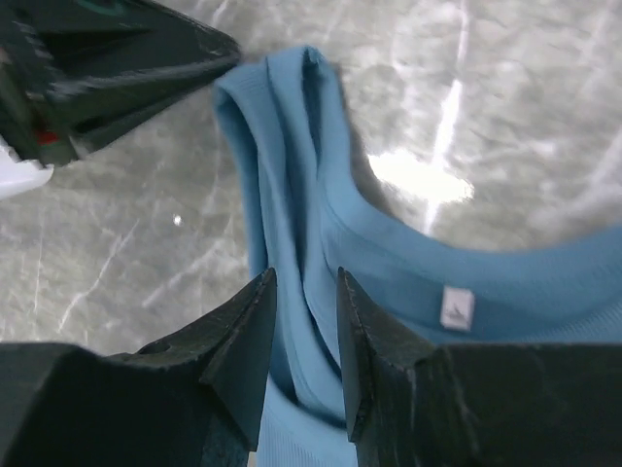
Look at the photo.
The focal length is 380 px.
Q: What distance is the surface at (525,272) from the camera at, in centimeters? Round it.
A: about 15 centimeters
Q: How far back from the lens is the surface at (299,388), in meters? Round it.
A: about 0.18 meters
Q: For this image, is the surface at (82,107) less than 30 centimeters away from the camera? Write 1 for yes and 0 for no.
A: 1
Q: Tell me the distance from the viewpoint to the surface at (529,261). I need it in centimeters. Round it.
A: about 15 centimeters
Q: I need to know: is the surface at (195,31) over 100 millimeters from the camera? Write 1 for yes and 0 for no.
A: 1
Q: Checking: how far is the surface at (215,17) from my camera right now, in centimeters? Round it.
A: about 21 centimeters
